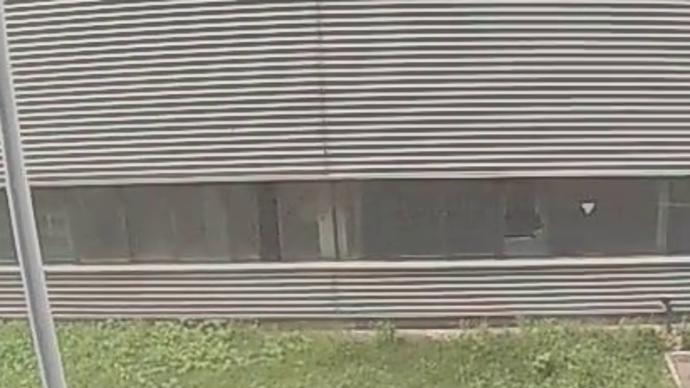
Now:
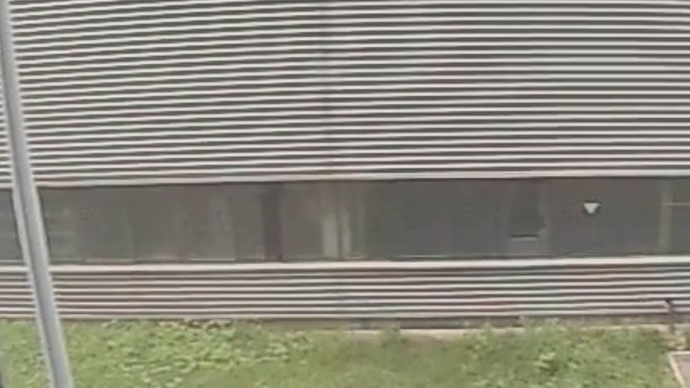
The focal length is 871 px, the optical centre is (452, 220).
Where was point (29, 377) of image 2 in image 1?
[23, 377]
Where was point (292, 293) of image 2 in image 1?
[287, 292]
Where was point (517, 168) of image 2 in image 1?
[513, 176]
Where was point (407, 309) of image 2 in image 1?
[399, 321]
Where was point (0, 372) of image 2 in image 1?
out of view
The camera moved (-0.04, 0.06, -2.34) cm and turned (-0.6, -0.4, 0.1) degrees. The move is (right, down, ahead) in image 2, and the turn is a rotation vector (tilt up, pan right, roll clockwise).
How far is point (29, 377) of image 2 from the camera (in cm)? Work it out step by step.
Same point in image 1: (23, 377)
Lens distortion: too large to triangulate
Estimated depth ≈ 94.7 cm
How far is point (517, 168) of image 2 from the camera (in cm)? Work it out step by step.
Same point in image 1: (513, 176)
Lens distortion: small
Without the rotation = (513, 176) rotated by (0.6, 0.4, -0.1) degrees = (519, 167)
Disparity in x = 519 - 517 = 2 px, too small to triangulate
Estimated depth ≈ 87.7 cm
